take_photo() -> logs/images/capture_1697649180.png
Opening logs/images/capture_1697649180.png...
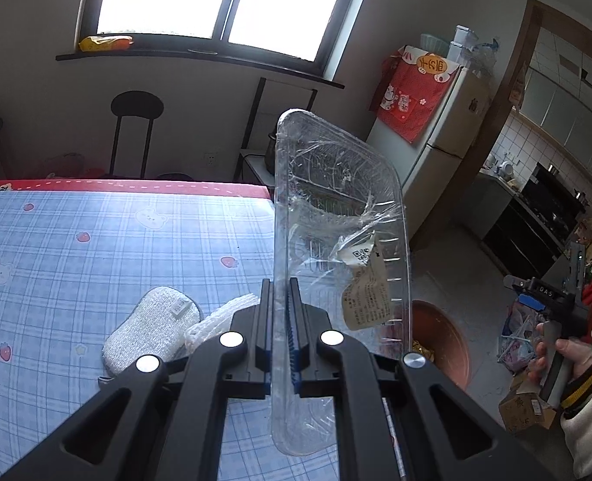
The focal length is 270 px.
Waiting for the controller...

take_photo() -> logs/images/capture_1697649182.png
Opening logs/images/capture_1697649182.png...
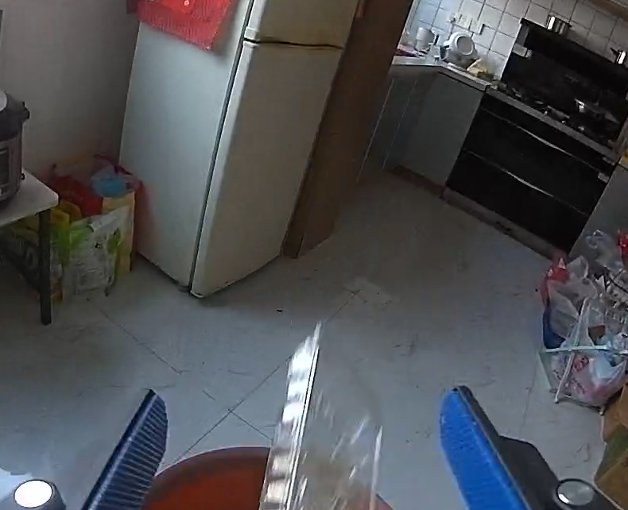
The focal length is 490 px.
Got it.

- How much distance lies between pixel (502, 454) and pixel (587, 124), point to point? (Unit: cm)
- 310.4cm.
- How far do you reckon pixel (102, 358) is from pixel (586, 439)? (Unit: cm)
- 168.8cm.
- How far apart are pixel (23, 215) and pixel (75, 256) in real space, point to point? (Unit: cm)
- 32.2cm.
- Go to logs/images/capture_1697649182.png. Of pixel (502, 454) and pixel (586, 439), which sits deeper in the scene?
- Pixel (586, 439).
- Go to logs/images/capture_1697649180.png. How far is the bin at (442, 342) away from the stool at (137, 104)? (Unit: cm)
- 130.0cm.
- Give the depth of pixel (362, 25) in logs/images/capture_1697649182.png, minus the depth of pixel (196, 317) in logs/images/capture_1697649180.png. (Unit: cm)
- 116.8cm.
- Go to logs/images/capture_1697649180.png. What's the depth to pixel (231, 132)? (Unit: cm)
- 134.2cm.
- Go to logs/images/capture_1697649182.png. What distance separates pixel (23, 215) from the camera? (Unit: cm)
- 100.9cm.
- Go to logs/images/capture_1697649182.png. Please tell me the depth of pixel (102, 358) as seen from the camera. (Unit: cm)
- 126.6cm.
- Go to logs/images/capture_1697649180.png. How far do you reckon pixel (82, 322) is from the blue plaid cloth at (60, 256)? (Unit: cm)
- 13.3cm.
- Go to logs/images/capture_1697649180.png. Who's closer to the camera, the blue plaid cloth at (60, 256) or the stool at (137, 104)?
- The blue plaid cloth.
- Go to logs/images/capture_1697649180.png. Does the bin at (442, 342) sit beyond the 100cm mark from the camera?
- No.
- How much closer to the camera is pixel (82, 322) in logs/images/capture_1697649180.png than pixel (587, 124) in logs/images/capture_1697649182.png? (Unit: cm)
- 233.0cm.
